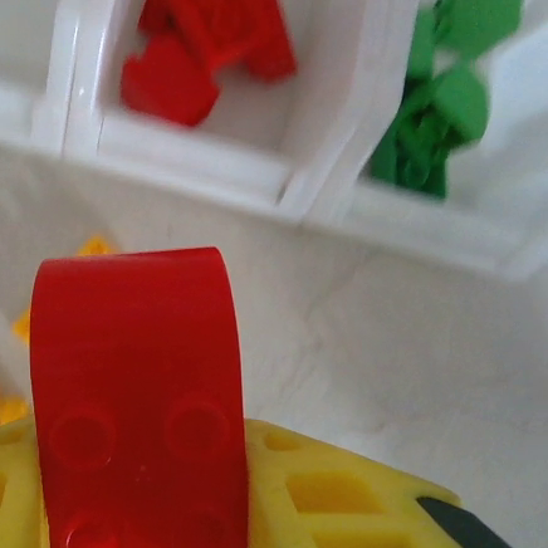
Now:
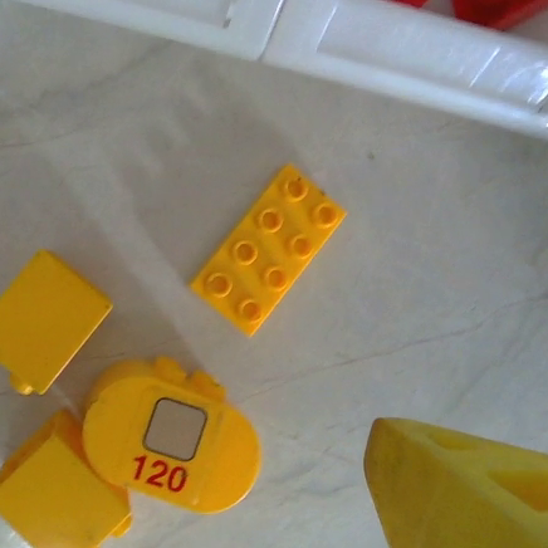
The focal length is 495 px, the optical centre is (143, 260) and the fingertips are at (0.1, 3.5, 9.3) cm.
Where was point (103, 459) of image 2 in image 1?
out of view
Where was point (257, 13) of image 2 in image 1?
[49, 123]
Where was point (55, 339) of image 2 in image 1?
out of view
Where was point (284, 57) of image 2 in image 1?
[78, 155]
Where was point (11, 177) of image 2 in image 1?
out of view
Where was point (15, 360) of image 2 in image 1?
out of view
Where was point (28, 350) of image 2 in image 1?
out of view
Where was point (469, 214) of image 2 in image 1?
[251, 280]
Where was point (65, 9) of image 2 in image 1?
out of view
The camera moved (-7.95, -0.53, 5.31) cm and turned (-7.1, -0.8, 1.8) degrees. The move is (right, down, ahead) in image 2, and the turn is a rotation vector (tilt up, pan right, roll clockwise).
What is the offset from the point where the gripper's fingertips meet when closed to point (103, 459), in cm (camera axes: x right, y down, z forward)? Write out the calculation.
Same point in image 1: out of view, so can't triangulate
Depth by eye ≈ 16.6 cm
Right of the camera = (x - centre x) · depth / focal length = (103 - 143) · 16.6 / 495 = -1.3 cm
Down from the camera = (y - centre y) · depth / focal length = (459 - 260) · 16.6 / 495 = 6.7 cm
From the fingertips = (right, down, depth) - fingertips = (-1.3, 6.7, 16.6) - (0.1, 3.5, 9.3) = (-1.4, 3.2, 7.3) cm
If I closed now, would that point be between the fingertips? no
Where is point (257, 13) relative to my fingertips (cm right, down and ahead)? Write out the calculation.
Same point in image 1: (49, 123)
Lens distortion: small
With the camera's turn undone = (49, 123) rotated by (7.1, 0.8, -1.8) degrees = (47, 58)
Shift in x = 47 - 257 = -210 px
Pixels from centre = 47 - 143 = -96 px
Depth = (focal length · move right - pixels from centre · move ahead) / shift = (495 · (-7.95) - (-96) · 5.31) / (-210) = (-3935.25 - (-509.76)) / (-210) = -3425.49 / (-210) = 16.3 cm
Right of the camera = (x - centre x) · depth / focal length = (257 - 143) · 16.3 / 495 = 3.8 cm
Down from the camera = (y - centre y) · depth / focal length = (13 - 260) · 16.3 / 495 = -8.1 cm
From the fingertips = (right, down, depth) - fingertips = (3.8, -8.1, 16.3) - (0.1, 3.5, 9.3) = (3.7, -11.6, 7.0) cm
If I closed now, would that point be between the fingertips? no
